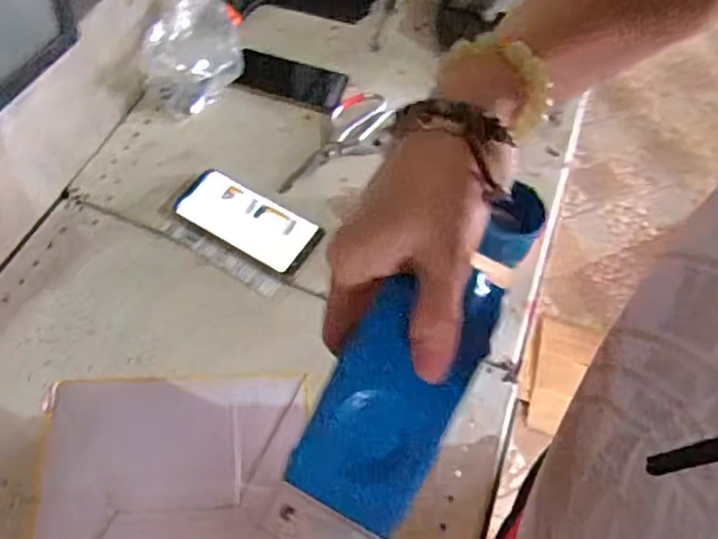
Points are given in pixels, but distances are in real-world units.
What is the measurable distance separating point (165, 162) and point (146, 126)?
0.080 m

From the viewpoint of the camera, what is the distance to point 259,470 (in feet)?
1.542

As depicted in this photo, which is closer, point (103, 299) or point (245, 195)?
point (103, 299)

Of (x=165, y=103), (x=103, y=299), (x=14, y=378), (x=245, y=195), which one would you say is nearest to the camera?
(x=14, y=378)

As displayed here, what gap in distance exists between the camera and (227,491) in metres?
0.461

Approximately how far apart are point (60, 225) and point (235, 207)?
0.643 ft

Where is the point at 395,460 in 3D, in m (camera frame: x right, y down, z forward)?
(0.014, 0.086, 0.297)

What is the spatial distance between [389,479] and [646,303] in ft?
0.428

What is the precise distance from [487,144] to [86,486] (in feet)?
1.184

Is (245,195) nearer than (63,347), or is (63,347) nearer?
(63,347)

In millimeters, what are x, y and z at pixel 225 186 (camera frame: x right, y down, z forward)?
(-157, -95, 731)

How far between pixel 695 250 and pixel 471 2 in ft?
2.463

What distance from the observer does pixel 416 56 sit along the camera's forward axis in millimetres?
942

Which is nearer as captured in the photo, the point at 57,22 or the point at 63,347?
the point at 57,22

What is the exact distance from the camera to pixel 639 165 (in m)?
2.021

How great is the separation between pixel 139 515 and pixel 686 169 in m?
1.991

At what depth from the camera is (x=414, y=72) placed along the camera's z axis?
3.013 ft

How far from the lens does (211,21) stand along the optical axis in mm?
807

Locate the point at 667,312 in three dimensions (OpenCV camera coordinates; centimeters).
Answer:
(11.2, 1.6, 26.0)

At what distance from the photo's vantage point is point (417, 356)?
28.3 cm

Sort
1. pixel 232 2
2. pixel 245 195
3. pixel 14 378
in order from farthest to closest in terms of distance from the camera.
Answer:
1. pixel 232 2
2. pixel 245 195
3. pixel 14 378

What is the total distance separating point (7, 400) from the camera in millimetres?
565

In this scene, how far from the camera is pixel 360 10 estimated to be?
0.982m
